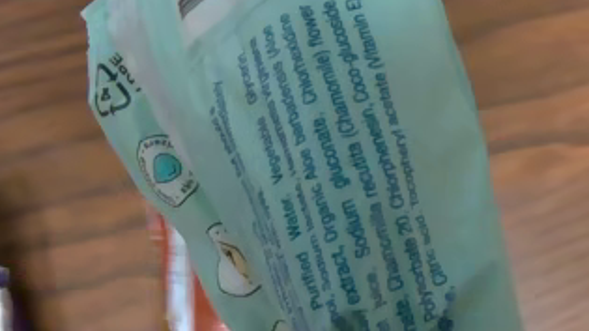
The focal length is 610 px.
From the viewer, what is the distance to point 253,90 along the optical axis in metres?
0.075

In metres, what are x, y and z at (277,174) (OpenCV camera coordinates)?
(-0.002, 0.001, 0.074)

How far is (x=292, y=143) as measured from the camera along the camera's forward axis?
0.073 m

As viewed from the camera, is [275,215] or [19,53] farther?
[19,53]

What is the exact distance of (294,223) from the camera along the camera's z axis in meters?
0.074

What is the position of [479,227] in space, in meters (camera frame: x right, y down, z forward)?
(0.022, 0.007, 0.070)

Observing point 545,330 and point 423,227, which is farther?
point 545,330

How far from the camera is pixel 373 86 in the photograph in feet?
0.232

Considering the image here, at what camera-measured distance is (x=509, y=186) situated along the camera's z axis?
18.3 cm

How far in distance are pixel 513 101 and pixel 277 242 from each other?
13.1 cm

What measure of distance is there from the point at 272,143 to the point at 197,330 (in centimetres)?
12.5

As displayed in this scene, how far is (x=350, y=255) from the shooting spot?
0.071 meters

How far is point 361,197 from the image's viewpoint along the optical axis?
71mm

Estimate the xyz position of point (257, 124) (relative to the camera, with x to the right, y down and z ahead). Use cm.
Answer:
(-0.4, -0.5, 7.6)

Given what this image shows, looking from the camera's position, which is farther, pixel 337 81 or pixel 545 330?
pixel 545 330

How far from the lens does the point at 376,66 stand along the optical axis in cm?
7.1

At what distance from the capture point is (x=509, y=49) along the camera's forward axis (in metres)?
0.183

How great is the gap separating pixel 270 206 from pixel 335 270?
0.036 feet

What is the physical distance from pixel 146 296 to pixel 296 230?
12.6 centimetres

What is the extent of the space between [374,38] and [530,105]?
0.423 ft

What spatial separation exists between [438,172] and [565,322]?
0.140m
